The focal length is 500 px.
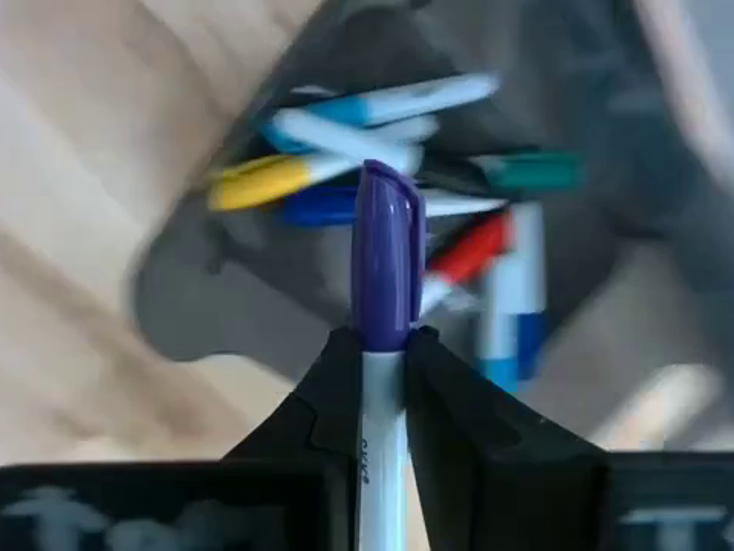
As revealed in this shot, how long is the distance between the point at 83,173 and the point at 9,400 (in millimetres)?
110

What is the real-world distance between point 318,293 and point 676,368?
21.0 centimetres

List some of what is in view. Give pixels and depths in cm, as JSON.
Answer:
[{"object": "purple cap", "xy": [386, 262], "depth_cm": 9.8}]

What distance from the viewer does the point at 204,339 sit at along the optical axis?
0.224 metres

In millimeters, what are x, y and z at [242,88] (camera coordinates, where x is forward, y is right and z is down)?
(190, -48, -72)

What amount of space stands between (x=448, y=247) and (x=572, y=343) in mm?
92

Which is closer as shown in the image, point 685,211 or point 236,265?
point 236,265

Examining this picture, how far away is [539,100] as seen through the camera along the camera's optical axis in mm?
210

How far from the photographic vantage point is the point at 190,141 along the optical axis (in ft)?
0.631

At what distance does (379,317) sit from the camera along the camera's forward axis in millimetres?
98

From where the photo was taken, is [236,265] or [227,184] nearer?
[227,184]

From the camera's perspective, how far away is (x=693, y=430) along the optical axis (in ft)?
1.015

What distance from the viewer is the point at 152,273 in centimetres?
20.8

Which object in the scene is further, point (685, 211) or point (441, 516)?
point (685, 211)

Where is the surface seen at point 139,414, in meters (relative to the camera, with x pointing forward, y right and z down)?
(0.230, -0.107, 0.065)

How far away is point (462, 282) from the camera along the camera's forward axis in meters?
0.234

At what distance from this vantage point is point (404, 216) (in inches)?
3.89

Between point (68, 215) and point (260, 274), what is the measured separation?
0.080 metres
